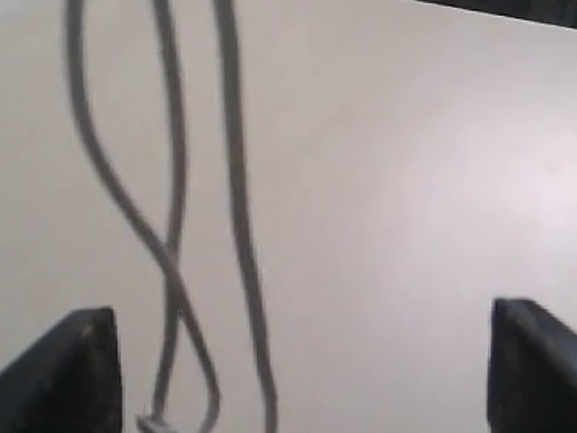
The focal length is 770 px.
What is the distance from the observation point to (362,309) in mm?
432

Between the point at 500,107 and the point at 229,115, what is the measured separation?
21.0 cm

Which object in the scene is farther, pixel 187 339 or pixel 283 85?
pixel 283 85

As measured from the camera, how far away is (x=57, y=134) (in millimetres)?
571

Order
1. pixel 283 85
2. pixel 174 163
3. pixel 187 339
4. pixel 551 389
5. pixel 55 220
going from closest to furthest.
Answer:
1. pixel 551 389
2. pixel 187 339
3. pixel 55 220
4. pixel 174 163
5. pixel 283 85

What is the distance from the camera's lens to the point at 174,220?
1.614 ft

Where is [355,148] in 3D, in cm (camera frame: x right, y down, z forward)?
(4.8, -4.9, 55.3)

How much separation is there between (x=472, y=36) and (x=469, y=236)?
279 mm

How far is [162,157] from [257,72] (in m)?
0.14

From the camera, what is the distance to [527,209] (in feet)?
1.63

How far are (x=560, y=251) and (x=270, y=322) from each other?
0.594 ft

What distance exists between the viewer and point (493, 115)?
58.6cm

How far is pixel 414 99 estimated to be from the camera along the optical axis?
60.5 cm

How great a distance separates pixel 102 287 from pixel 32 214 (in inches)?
3.48

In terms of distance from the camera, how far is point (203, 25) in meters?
0.71

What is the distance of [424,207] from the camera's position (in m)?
0.50

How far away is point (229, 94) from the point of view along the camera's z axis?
0.61m

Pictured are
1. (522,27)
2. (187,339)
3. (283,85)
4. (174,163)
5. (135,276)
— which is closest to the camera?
(187,339)

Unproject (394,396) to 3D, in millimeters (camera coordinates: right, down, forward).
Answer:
(52, 88, 388)

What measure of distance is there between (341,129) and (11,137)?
9.56 inches

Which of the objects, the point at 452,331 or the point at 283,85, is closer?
the point at 452,331

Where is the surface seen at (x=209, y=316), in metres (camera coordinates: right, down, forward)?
(-0.043, 0.054, 0.429)

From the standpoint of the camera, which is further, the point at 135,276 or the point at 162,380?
the point at 135,276
